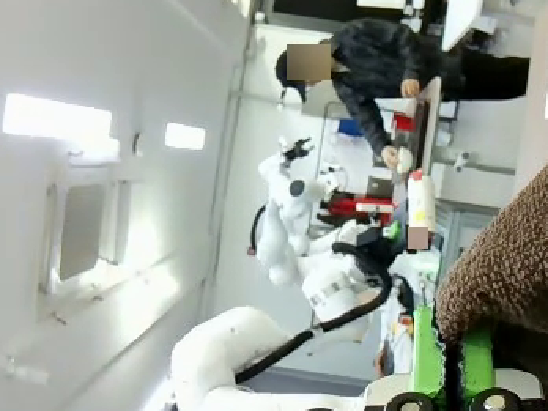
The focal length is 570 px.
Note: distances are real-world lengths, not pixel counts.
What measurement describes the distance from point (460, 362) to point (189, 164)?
4613 millimetres

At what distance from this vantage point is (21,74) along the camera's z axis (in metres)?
2.239

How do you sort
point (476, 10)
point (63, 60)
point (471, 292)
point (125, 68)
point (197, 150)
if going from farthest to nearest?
point (197, 150) → point (125, 68) → point (63, 60) → point (476, 10) → point (471, 292)

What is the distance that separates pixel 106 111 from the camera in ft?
10.094

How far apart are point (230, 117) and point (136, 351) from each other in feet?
8.160

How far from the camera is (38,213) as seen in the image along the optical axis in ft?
8.328

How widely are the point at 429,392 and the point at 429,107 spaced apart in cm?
226.3

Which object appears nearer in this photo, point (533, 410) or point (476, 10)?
point (533, 410)

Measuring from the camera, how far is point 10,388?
2370 millimetres

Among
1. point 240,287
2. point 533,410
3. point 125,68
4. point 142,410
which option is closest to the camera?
point 533,410

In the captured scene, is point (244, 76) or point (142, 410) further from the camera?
point (244, 76)

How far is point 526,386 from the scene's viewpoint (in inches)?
4.06

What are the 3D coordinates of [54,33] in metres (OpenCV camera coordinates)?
(-1.022, -0.766, 2.433)

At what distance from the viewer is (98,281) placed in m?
3.268

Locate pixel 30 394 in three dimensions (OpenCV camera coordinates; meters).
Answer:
(-1.200, 0.922, 2.549)

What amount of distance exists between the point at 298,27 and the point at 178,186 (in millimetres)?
2206

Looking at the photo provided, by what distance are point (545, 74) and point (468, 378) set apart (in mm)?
945

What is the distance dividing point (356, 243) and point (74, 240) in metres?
2.174

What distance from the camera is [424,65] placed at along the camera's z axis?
2.286 meters

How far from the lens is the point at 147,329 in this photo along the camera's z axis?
4096mm

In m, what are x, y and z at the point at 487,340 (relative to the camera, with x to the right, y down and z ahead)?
(0.045, 0.030, 0.116)

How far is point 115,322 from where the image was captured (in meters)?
3.534

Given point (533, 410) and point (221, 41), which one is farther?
point (221, 41)
